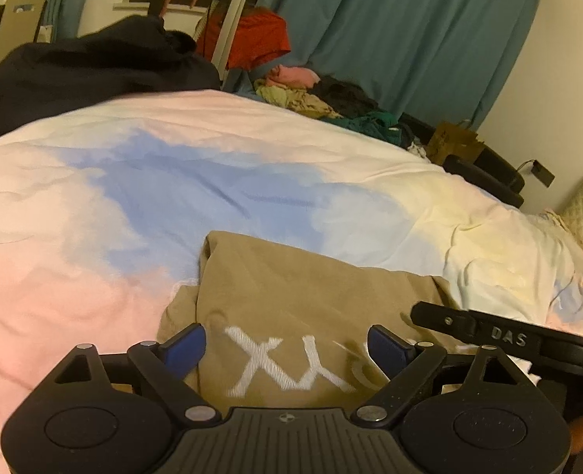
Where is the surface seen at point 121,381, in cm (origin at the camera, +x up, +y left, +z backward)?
(-4.8, 5.8, -7.7)

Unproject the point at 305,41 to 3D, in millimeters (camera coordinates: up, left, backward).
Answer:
(975, -70, -1211)

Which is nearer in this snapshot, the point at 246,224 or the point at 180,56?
the point at 246,224

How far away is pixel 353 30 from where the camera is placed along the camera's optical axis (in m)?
1.223

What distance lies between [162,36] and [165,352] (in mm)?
460

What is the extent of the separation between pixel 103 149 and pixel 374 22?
1.551m

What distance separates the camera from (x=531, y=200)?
1.264m

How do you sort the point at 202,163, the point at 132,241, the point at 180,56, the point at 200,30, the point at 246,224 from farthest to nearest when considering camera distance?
1. the point at 200,30
2. the point at 180,56
3. the point at 202,163
4. the point at 246,224
5. the point at 132,241

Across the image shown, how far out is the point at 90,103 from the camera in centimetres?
31.8

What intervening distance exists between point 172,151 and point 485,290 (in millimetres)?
445

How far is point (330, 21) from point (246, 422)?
5.256 feet

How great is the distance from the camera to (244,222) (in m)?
0.244

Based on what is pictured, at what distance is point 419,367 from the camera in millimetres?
78

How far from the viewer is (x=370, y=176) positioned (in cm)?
42.6

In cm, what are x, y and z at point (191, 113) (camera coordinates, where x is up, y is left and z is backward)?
(18.6, 14.8, -39.0)

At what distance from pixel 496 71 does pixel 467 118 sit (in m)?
0.451

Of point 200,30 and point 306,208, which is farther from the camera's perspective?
point 200,30

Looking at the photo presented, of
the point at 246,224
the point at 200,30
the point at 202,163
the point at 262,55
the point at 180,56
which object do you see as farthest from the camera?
the point at 262,55

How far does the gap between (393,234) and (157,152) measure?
0.946ft

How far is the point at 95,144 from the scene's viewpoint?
257 mm

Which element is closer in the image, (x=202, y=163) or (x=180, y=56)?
(x=202, y=163)

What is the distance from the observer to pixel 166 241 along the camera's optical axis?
0.652 ft

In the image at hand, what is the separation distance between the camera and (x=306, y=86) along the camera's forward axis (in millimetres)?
1238
